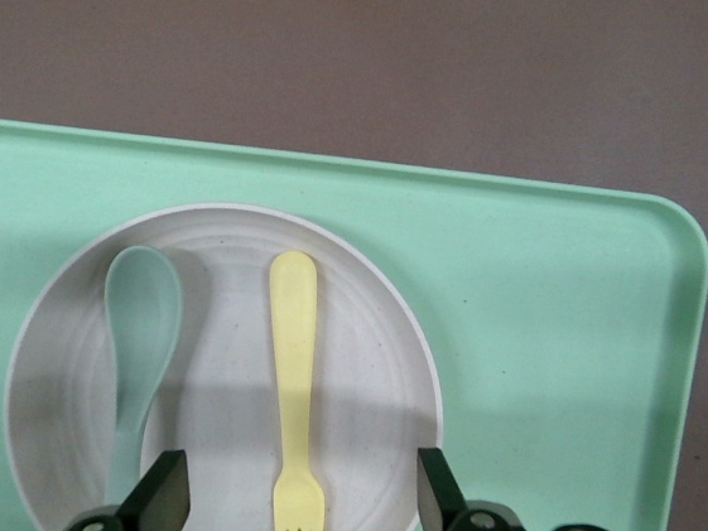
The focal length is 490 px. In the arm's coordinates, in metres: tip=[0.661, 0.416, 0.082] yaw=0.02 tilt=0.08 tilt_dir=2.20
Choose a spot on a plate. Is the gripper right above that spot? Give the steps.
Plate: at (375, 384)
Going straight down, the gripper lands at: (318, 400)
Gap right in the image ≈ 0.028 m
Gap up in the image ≈ 0.007 m
Image right, in the arm's axes = (cos(yaw), sin(yaw)) = (cos(0.02), sin(0.02)) = (1.000, 0.020)
Image up, in the arm's axes = (-sin(yaw), cos(yaw)) = (-0.020, 1.000)
Move = gap right × image right + gap up × image up = 0.028 × (1.000, 0.020) + 0.007 × (-0.020, 1.000) = (0.028, 0.008) m
New position = tip + move = (0.661, 0.416) + (0.028, 0.008) = (0.689, 0.424) m
Length of the move = √(0.028² + 0.008²) = 0.029 m
Lined up (within 0.02 m)? 0.029 ≥ 0.02, so no
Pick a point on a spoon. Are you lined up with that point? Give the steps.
Spoon: at (143, 283)
Going straight down, the gripper lands at: (318, 400)
Gap right in the image ≈ -0.078 m
Gap up in the image ≈ 0.061 m
Image right, in the arm's axes = (cos(yaw), sin(yaw)) = (cos(0.02), sin(0.02)) = (1.000, 0.020)
Image up, in the arm's axes = (-sin(yaw), cos(yaw)) = (-0.020, 1.000)
Move = gap right × image right + gap up × image up = -0.078 × (1.000, 0.020) + 0.061 × (-0.020, 1.000) = (-0.079, 0.059) m
New position = tip + move = (0.661, 0.416) + (-0.079, 0.059) = (0.582, 0.475) m
Length of the move = √((-0.079)² + 0.059²) = 0.099 m
Lined up (within 0.02 m)? 0.099 ≥ 0.02, so no
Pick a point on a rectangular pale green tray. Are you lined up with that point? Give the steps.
Rectangular pale green tray: at (554, 298)
Going straight down, the gripper lands at: (318, 400)
Gap right in the image ≈ 0.116 m
Gap up in the image ≈ 0.049 m
Image right, in the arm's axes = (cos(yaw), sin(yaw)) = (cos(0.02), sin(0.02)) = (1.000, 0.020)
Image up, in the arm's axes = (-sin(yaw), cos(yaw)) = (-0.020, 1.000)
Move = gap right × image right + gap up × image up = 0.116 × (1.000, 0.020) + 0.049 × (-0.020, 1.000) = (0.115, 0.051) m
New position = tip + move = (0.661, 0.416) + (0.115, 0.051) = (0.776, 0.467) m
Length of the move = √(0.115² + 0.051²) = 0.126 m
Lined up (within 0.02 m)? 0.126 ≥ 0.02, so no
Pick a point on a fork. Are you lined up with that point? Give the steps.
Fork: at (299, 503)
Going straight down, the gripper lands at: (318, 400)
Gap right in the image ≈ -0.010 m
Gap up in the image ≈ -0.050 m
Image right, in the arm's axes = (cos(yaw), sin(yaw)) = (cos(0.02), sin(0.02)) = (1.000, 0.020)
Image up, in the arm's axes = (-sin(yaw), cos(yaw)) = (-0.020, 1.000)
Move = gap right × image right + gap up × image up = -0.010 × (1.000, 0.020) + (-0.050) × (-0.020, 1.000) = (-0.009, -0.050) m
New position = tip + move = (0.661, 0.416) + (-0.009, -0.050) = (0.652, 0.366) m
Length of the move = √((-0.009)² + (-0.050)²) = 0.051 m
Lined up (within 0.02 m)? 0.051 ≥ 0.02, so no
